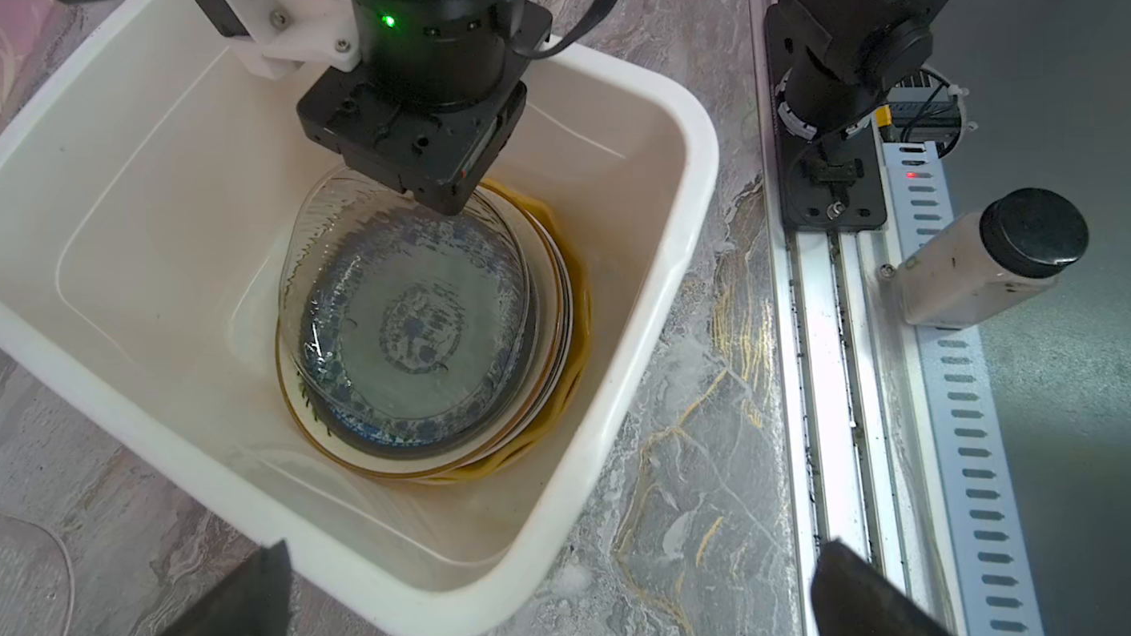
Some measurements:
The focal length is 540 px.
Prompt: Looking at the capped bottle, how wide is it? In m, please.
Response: 0.056 m

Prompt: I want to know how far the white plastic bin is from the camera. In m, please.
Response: 0.232 m

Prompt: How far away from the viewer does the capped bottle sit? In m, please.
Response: 0.288 m

